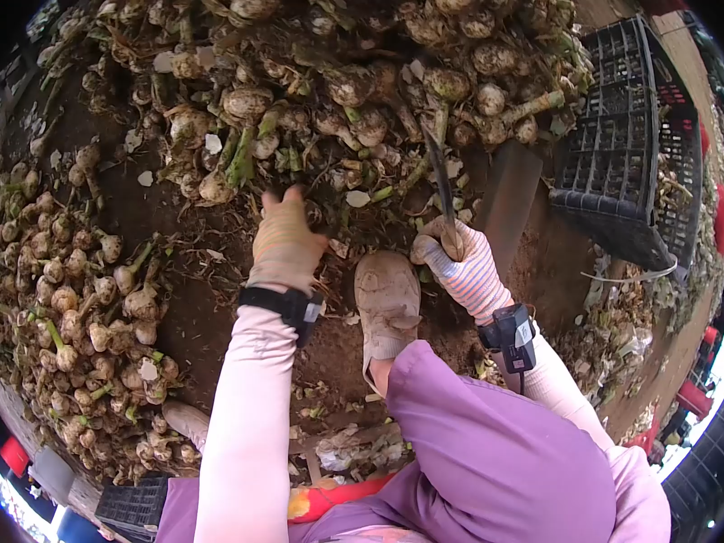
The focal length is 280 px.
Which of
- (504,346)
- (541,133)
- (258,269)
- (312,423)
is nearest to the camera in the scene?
(504,346)

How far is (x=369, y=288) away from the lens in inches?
15.03

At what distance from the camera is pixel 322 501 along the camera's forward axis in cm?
32.9

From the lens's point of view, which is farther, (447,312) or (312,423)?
(312,423)

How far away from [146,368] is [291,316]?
0.326m

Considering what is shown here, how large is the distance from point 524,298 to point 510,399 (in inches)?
12.77

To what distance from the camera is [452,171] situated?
36.9cm

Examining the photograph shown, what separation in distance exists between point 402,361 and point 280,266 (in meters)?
0.162

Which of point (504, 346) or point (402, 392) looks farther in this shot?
point (402, 392)

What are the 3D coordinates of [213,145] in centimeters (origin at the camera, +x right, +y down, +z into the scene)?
(-19.2, -16.6, 29.7)

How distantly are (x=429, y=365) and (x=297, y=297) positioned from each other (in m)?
0.146

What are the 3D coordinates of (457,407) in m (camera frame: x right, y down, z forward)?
(0.084, 0.117, 0.211)

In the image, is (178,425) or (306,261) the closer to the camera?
(306,261)

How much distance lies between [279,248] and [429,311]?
275 mm

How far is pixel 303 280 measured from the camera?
27.1 centimetres

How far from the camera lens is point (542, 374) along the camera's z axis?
245 mm

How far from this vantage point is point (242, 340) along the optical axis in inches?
9.36

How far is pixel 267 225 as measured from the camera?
0.294 metres

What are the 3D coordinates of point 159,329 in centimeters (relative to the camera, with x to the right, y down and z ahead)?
(-36.8, 10.1, 39.7)

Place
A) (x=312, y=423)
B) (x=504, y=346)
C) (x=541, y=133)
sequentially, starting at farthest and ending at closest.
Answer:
(x=312, y=423) → (x=541, y=133) → (x=504, y=346)

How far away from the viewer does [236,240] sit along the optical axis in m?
0.386

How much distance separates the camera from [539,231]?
0.422 meters

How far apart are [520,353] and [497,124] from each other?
29.7 centimetres
